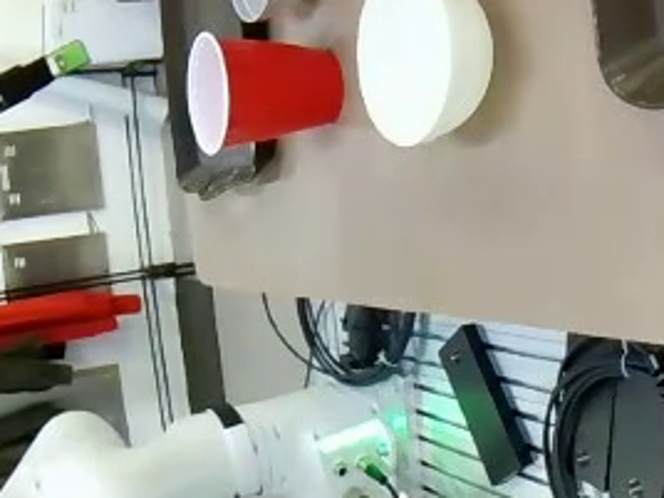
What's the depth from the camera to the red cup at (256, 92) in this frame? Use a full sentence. From where the picture was taken, the red cup at (256, 92) is about 67.1 centimetres away.
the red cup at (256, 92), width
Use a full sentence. The red cup at (256, 92) measures 7.7 centimetres across.
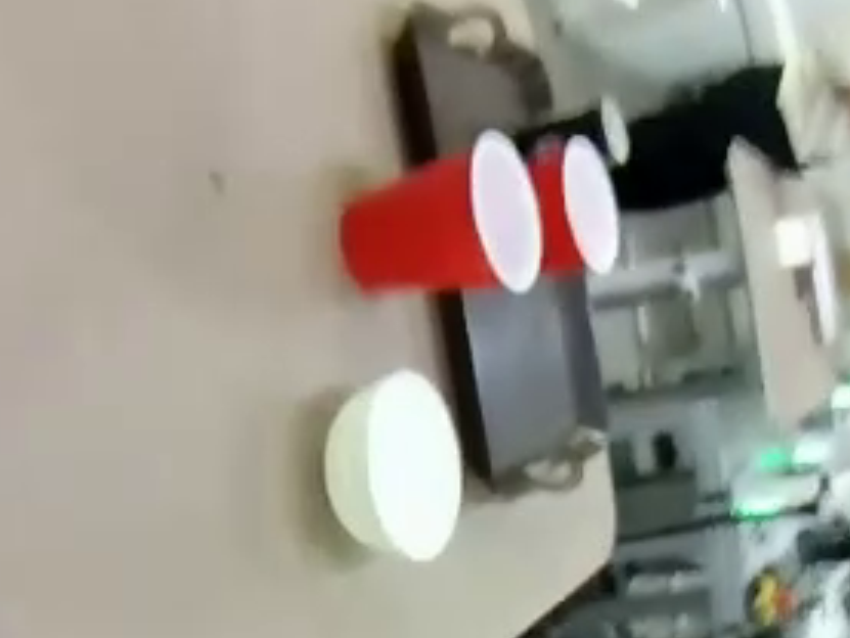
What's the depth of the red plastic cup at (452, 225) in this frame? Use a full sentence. From where the picture was taken, the red plastic cup at (452, 225) is about 69.1 centimetres away.
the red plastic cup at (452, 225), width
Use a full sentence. The red plastic cup at (452, 225) measures 8.5 centimetres across.
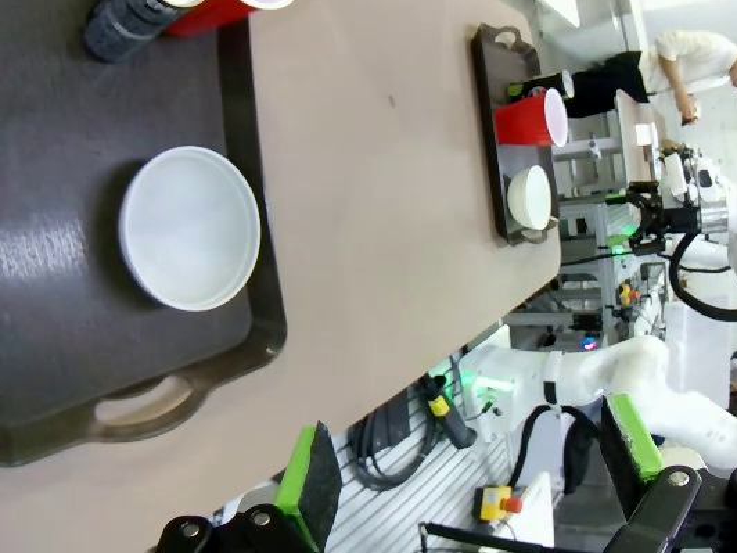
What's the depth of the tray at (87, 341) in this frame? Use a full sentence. From where the picture was taken, the tray at (87, 341) is about 29.0 centimetres away.
